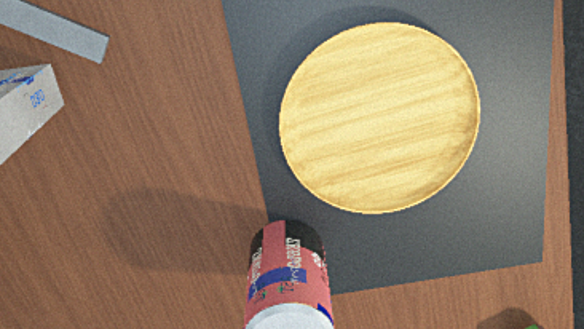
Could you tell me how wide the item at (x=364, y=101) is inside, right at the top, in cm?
16
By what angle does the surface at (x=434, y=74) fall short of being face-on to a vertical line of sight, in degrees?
1
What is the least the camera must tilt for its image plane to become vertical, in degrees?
65
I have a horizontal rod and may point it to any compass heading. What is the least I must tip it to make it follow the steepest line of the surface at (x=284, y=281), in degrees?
90
